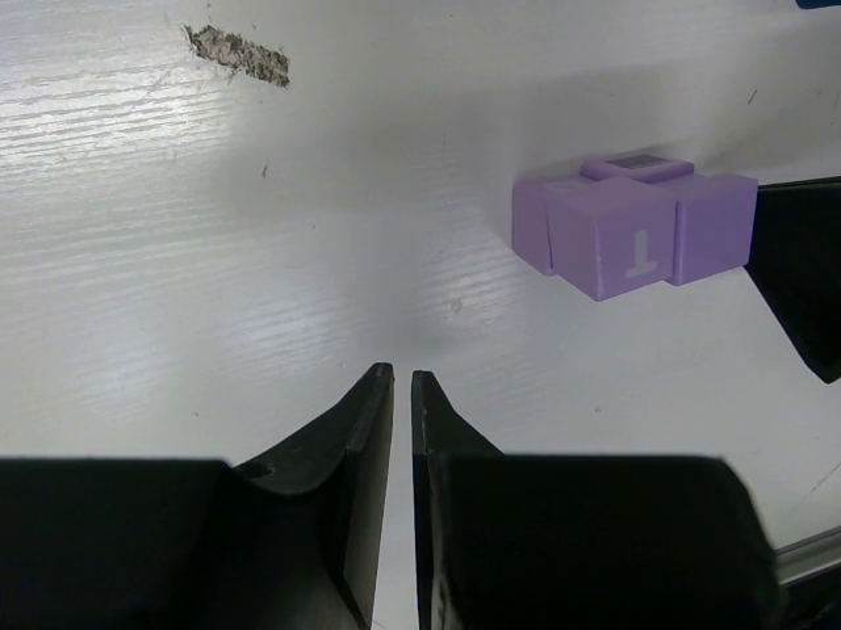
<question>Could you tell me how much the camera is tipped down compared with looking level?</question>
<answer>60 degrees.</answer>
